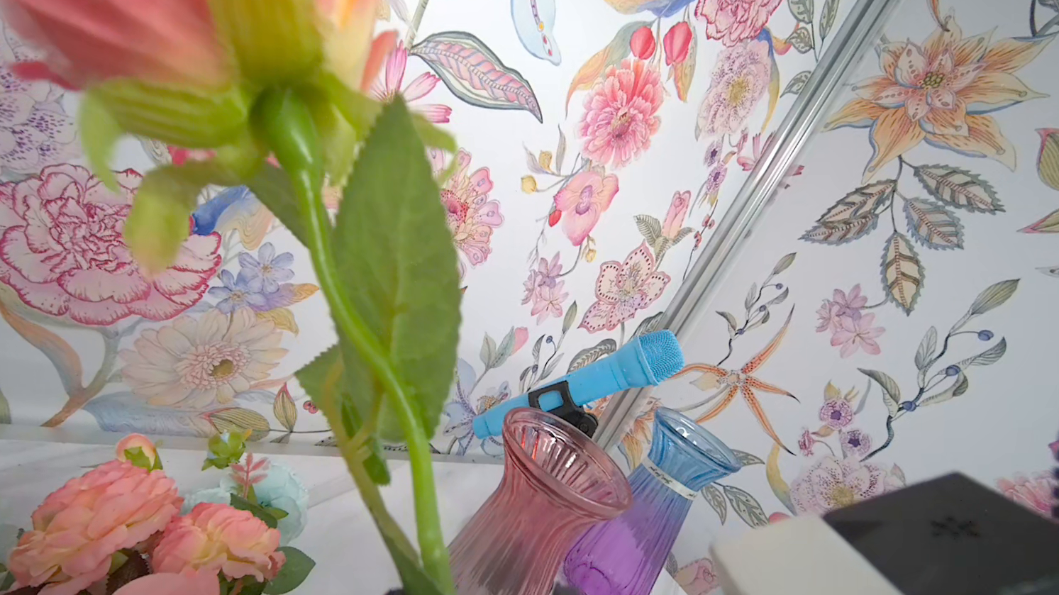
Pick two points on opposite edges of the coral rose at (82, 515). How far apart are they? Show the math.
Physical size: about 4.5 cm
Opposite edges: (60, 488), (114, 554)
Size in the image = sqrt((114 - 60)^2 + (554 - 488)^2) = 85 px
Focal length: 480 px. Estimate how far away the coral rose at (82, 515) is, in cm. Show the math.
Depth = focal length * physical size / size in the image = 480 * 4.5 / 85 = 25.4 cm
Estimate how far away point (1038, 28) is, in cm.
56.8
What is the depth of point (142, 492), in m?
0.257
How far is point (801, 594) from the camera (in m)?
0.070
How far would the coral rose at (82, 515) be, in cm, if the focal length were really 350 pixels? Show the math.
Depth = focal length * physical size / size in the image = 350 * 4.5 / 85 = 18.5 cm
